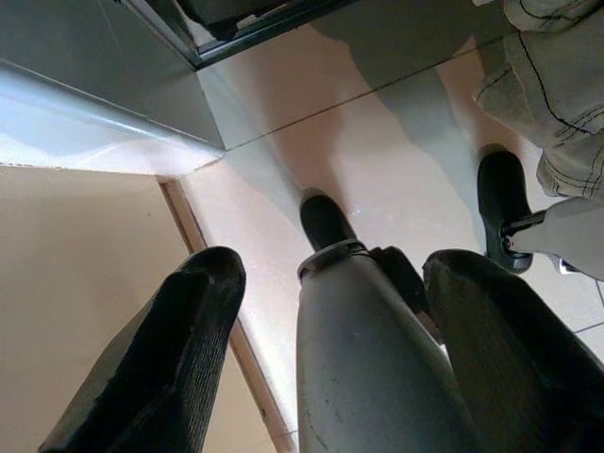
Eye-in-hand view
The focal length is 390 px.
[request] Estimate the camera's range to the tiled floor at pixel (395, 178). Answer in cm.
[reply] I'd estimate 61.5 centimeters.
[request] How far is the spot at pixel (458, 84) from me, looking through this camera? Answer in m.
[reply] Depth: 0.581 meters.
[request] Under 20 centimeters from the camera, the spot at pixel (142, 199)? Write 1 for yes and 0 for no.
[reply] 0
